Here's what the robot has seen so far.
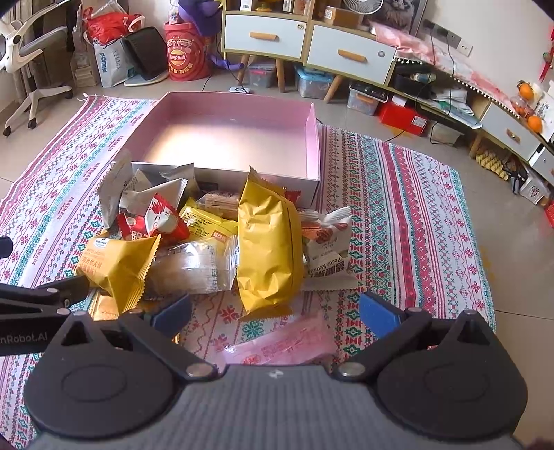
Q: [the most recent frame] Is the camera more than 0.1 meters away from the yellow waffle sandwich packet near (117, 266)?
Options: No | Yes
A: Yes
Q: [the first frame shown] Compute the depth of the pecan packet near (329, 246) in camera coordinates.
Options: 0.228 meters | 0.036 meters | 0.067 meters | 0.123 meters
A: 0.228 meters
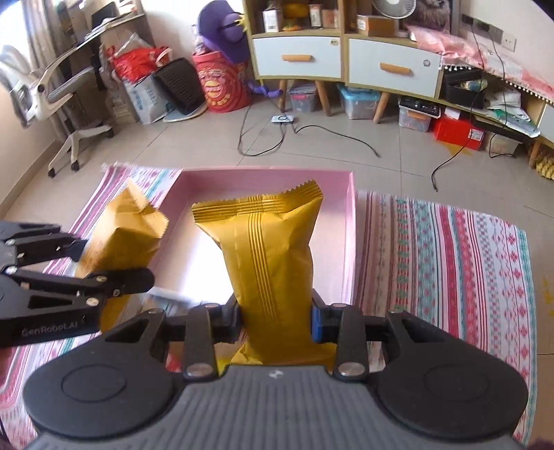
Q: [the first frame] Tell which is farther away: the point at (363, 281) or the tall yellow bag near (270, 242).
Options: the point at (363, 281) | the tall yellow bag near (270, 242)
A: the point at (363, 281)
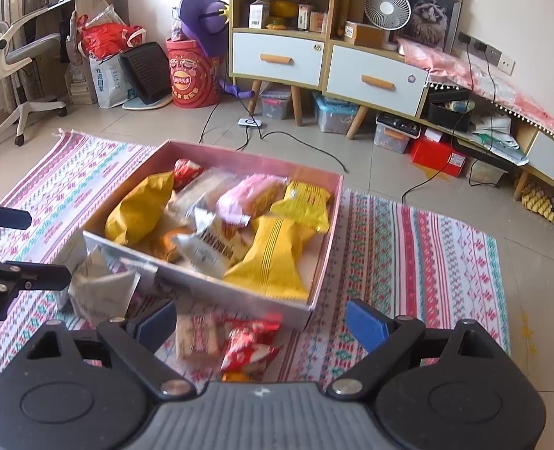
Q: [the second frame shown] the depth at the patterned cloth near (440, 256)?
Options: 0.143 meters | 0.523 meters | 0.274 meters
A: 0.274 meters
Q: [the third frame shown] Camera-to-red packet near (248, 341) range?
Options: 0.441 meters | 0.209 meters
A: 0.209 meters
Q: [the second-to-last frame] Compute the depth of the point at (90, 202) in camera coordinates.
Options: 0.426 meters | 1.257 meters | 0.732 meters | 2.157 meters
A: 0.426 meters
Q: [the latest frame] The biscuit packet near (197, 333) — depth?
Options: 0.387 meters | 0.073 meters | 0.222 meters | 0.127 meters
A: 0.222 meters
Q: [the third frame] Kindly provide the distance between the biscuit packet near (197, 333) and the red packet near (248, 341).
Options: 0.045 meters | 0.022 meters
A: 0.045 meters
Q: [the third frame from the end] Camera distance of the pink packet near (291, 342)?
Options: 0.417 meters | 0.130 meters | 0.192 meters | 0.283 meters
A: 0.192 meters
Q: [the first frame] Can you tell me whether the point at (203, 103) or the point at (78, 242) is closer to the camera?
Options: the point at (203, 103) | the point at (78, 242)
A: the point at (78, 242)
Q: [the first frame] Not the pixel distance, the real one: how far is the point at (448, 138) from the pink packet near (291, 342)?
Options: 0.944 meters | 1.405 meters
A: 1.405 meters
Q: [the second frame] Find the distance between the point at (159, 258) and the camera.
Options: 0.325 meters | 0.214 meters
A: 0.325 meters
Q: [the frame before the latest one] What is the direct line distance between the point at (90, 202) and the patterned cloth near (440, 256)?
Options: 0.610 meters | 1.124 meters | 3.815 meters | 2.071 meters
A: 0.610 meters
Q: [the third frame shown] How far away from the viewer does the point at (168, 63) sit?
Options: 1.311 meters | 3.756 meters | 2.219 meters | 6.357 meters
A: 1.311 meters
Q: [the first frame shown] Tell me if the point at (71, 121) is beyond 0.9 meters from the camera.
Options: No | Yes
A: No
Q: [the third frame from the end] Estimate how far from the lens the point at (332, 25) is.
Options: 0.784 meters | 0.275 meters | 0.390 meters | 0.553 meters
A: 0.784 meters
